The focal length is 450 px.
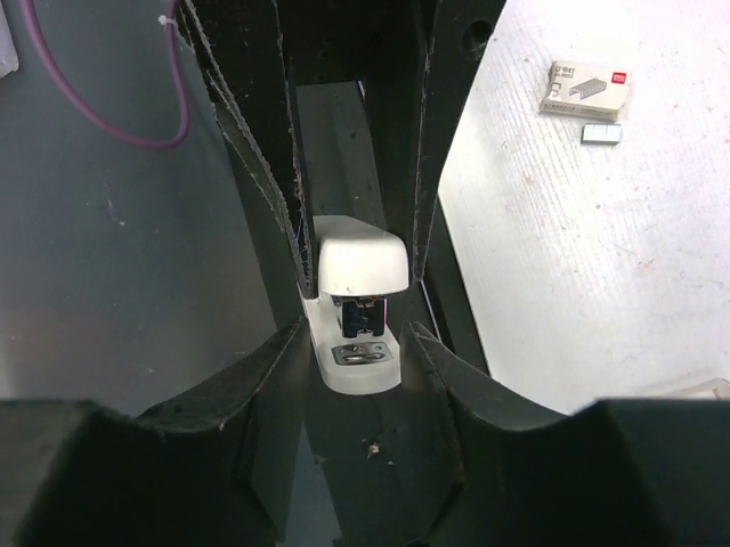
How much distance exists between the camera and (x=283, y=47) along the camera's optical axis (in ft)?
0.344

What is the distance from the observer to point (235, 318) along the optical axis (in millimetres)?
408

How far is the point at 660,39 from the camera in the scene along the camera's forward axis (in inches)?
12.19

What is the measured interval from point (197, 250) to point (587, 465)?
422mm

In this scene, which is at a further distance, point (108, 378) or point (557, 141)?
point (108, 378)

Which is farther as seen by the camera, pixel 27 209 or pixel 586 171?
pixel 27 209

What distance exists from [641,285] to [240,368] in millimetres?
311

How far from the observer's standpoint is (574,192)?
326 millimetres

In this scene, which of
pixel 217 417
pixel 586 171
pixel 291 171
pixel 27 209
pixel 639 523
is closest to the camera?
pixel 639 523

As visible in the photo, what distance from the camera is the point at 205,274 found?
0.417 metres

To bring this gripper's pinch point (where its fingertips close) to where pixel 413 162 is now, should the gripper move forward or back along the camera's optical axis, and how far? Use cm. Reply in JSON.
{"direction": "back", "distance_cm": 1.9}

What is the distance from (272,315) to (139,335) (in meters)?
0.148

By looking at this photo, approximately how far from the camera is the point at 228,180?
41.0cm

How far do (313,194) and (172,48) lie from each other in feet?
0.666

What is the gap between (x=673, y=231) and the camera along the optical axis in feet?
1.010

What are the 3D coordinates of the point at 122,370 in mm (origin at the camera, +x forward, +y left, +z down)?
(447, 241, 99)

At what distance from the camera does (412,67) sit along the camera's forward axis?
0.119m

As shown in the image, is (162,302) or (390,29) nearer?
(390,29)

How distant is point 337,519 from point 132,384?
237 mm

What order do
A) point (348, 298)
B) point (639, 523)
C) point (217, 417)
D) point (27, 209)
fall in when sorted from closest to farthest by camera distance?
point (639, 523) → point (217, 417) → point (348, 298) → point (27, 209)

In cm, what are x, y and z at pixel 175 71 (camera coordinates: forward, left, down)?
(42.4, 17.9, -19.1)

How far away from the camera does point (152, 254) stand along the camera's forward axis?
435 mm

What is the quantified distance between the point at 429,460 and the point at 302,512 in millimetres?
352

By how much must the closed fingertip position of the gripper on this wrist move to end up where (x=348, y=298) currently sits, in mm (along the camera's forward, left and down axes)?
(-4, 2, -10)

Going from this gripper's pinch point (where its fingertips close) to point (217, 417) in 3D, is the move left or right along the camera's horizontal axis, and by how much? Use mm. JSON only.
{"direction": "left", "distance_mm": 19}

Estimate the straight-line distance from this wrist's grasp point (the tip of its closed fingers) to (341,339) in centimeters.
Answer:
1.1

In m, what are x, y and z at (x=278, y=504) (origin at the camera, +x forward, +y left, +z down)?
(0.098, 0.018, 0.051)
